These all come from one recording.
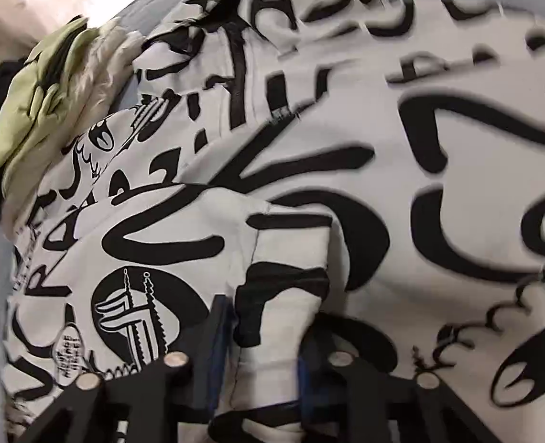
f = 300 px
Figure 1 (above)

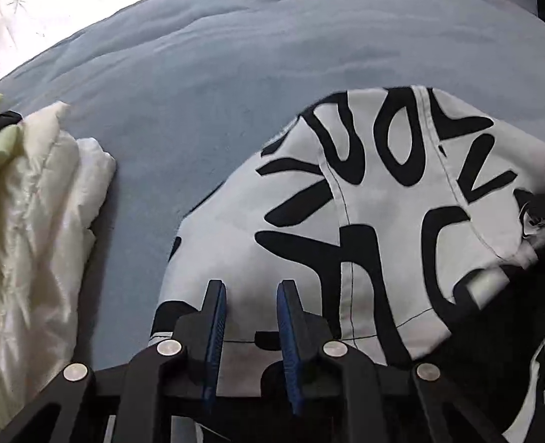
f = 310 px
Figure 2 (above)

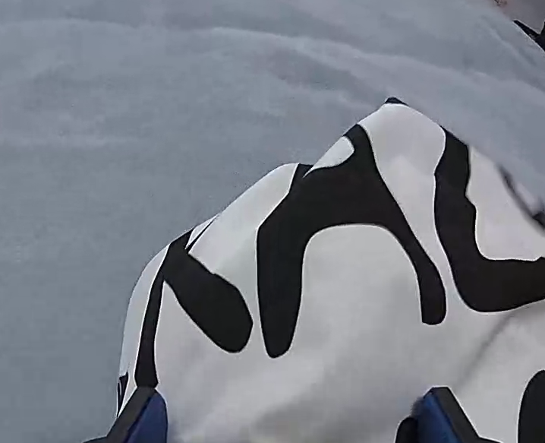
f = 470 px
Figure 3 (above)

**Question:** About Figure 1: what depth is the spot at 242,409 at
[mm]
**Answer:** 81 mm.

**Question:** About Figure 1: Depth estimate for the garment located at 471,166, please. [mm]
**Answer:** 105 mm.

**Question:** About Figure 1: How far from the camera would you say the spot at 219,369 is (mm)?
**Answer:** 77 mm.

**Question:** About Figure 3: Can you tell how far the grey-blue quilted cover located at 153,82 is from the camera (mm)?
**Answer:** 296 mm.

